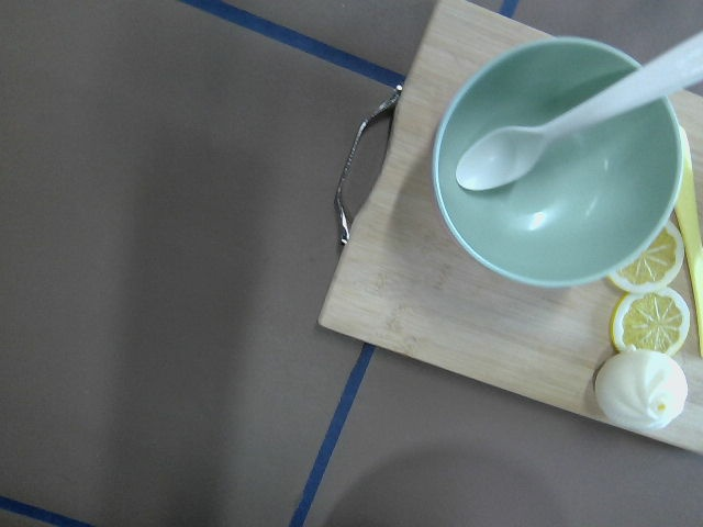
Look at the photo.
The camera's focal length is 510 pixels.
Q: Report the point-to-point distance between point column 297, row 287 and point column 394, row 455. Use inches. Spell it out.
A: six inches
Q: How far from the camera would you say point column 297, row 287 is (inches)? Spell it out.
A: fourteen inches
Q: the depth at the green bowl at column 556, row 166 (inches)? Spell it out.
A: thirteen inches
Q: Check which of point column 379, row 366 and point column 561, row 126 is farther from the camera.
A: point column 379, row 366
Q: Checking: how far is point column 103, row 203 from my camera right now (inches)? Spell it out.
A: fourteen inches
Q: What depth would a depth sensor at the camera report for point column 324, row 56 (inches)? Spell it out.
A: fourteen inches
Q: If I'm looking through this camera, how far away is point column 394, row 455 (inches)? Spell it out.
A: fifteen inches
